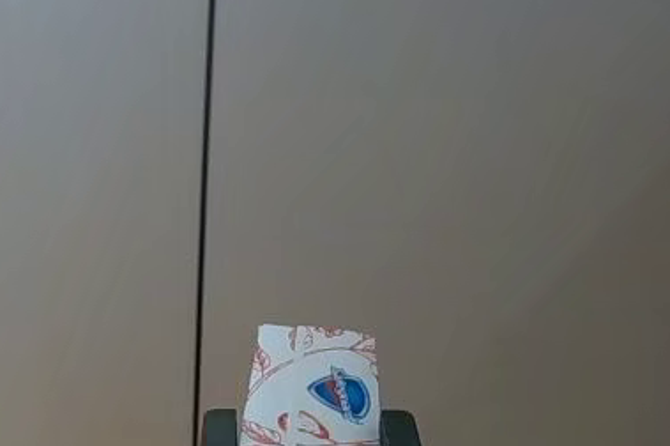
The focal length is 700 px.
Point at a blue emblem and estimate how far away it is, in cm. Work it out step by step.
Position in the image: (343, 393)
Edge pixels: (322, 378), (369, 410)
Size in pixels = sqrt((369 - 322)^2 + (410 - 378)^2) = 57 px
Physical size: about 1.4 cm
Distance from the camera = focal length * physical size / size in pixels = 700 * 1.4 / 57 = 17.2 cm
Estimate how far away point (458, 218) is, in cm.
44.1
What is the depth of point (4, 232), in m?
0.405
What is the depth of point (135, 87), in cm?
40.1
